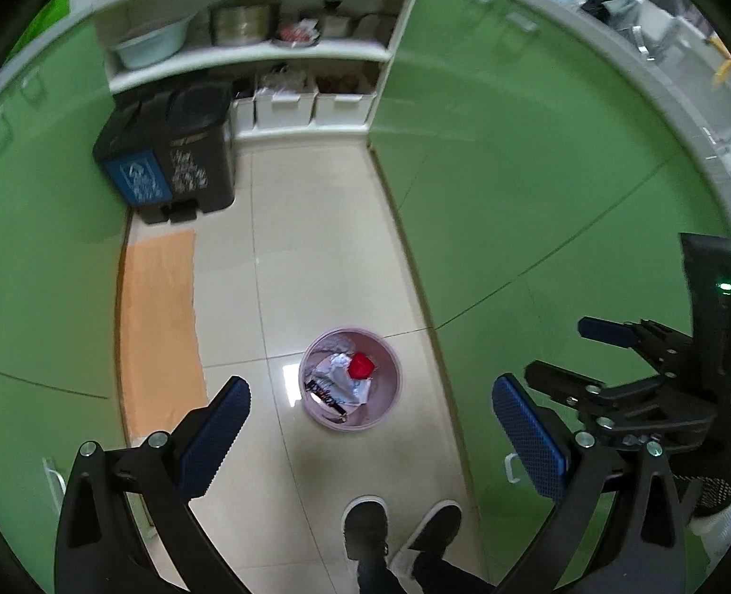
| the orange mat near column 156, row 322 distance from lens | 67.3 cm |
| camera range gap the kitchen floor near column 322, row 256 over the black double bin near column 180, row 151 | 29.7 cm |
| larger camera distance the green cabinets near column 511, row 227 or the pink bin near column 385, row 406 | the pink bin |
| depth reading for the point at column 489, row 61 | 36.4 cm |
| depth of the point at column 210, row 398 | 64.6 cm |
